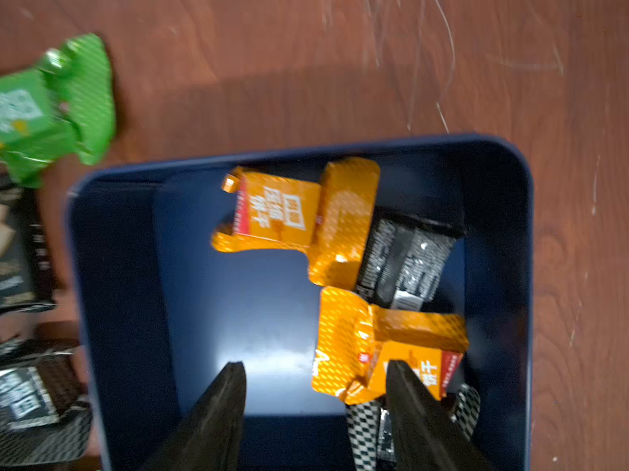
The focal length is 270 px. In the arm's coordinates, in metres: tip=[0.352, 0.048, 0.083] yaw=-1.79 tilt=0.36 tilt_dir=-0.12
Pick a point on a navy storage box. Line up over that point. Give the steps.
Navy storage box: at (183, 308)
Going straight down, the gripper lands at: (325, 314)
Error right in the picture ~ -0.091 m
Error up in the picture ~ -0.007 m, ignoring height (the point only appears above the landing spot because of the viewpoint)
Picture right, in the arm's axes = (cos(yaw), sin(yaw)) = (cos(-1.79), sin(-1.79)) = (-0.217, -0.976)
Picture up, in the arm's axes = (-sin(yaw), cos(yaw)) = (0.976, -0.217)
Move = error right * picture right + error up * picture up = -0.091 * (-0.217, -0.976) + (-0.007) * (0.976, -0.217) = (0.013, 0.090) m
New position = tip + move = (0.352, 0.048) + (0.013, 0.090) = (0.365, 0.138) m
Length of the move = sqrt(0.013**2 + 0.090**2) = 0.091 m
Lined up already (within 0.02 m)? 0.091 >= 0.02, so no
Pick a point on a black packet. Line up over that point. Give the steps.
Black packet: at (0, 266)
Going straight down, the gripper lands at: (325, 314)
Error right in the picture ~ -0.197 m
Error up in the picture ~ 0.020 m
Picture right, in the arm's axes = (cos(yaw), sin(yaw)) = (cos(-1.79), sin(-1.79)) = (-0.217, -0.976)
Picture up, in the arm's axes = (-sin(yaw), cos(yaw)) = (0.976, -0.217)
Move = error right * picture right + error up * picture up = -0.197 * (-0.217, -0.976) + 0.020 * (0.976, -0.217) = (0.062, 0.188) m
New position = tip + move = (0.352, 0.048) + (0.062, 0.188) = (0.414, 0.236) m
Length of the move = sqrt(0.062**2 + 0.188**2) = 0.198 m
Lined up already (within 0.02 m)? 0.198 >= 0.02, so no
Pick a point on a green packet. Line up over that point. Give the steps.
Green packet: at (43, 111)
Going straight down, the gripper lands at: (325, 314)
Error right in the picture ~ -0.157 m
Error up in the picture ~ 0.102 m
Picture right, in the arm's axes = (cos(yaw), sin(yaw)) = (cos(-1.79), sin(-1.79)) = (-0.217, -0.976)
Picture up, in the arm's axes = (-sin(yaw), cos(yaw)) = (0.976, -0.217)
Move = error right * picture right + error up * picture up = -0.157 * (-0.217, -0.976) + 0.102 * (0.976, -0.217) = (0.134, 0.131) m
New position = tip + move = (0.352, 0.048) + (0.134, 0.131) = (0.486, 0.179) m
Length of the move = sqrt(0.134**2 + 0.131**2) = 0.187 m
Lined up already (within 0.02 m)? 0.187 >= 0.02, so no
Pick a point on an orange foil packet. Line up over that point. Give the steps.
Orange foil packet: at (367, 335)
Going straight down, the gripper lands at: (325, 314)
Error right in the picture ~ 0.021 m
Error up in the picture ~ -0.009 m
Picture right, in the arm's axes = (cos(yaw), sin(yaw)) = (cos(-1.79), sin(-1.79)) = (-0.217, -0.976)
Picture up, in the arm's axes = (-sin(yaw), cos(yaw)) = (0.976, -0.217)
Move = error right * picture right + error up * picture up = 0.021 * (-0.217, -0.976) + (-0.009) * (0.976, -0.217) = (-0.013, -0.019) m
New position = tip + move = (0.352, 0.048) + (-0.013, -0.019) = (0.339, 0.029) m
Length of the move = sqrt((-0.013)**2 + (-0.019)**2) = 0.023 m
Lined up already (within 0.02 m)? 0.023 >= 0.02, so no
